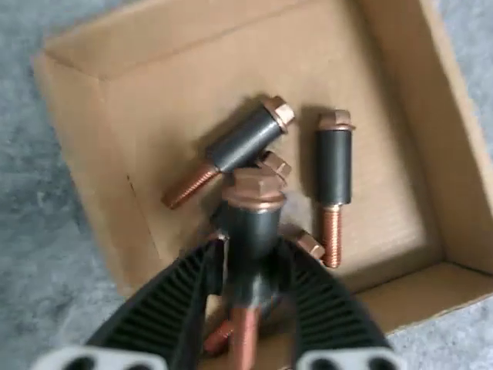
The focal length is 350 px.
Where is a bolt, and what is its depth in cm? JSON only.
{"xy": [334, 132], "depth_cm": 17.3}
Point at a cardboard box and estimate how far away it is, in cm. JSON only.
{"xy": [144, 82], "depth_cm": 18.6}
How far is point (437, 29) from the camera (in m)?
0.152
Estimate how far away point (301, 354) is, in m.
0.078
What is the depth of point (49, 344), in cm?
18.6
